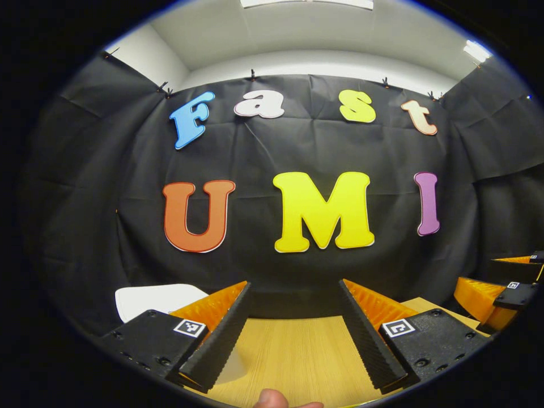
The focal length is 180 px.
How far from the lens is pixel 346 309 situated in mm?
106

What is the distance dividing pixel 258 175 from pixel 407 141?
25.73 inches

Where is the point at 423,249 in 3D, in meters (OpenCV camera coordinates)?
(0.593, 0.207, 0.515)

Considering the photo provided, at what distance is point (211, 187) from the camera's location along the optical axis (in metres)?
0.63

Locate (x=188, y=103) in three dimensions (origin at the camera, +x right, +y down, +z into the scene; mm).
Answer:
(-454, -583, 732)

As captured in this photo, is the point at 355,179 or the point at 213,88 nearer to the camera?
the point at 355,179

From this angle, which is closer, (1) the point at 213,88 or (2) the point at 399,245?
(2) the point at 399,245

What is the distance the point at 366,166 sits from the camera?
59.5 centimetres

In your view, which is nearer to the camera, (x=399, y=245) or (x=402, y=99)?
(x=399, y=245)

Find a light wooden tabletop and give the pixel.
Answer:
[301, 351]

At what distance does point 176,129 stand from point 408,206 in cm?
106.8

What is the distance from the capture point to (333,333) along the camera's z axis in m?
0.44

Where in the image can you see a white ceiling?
(307,34)

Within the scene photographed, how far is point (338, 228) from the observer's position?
562 mm

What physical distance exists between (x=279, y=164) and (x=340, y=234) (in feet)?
1.14

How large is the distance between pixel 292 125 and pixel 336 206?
39.7 centimetres

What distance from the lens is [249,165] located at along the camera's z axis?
0.64m

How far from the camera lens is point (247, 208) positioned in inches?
23.75

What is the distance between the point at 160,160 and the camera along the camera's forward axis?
678 millimetres
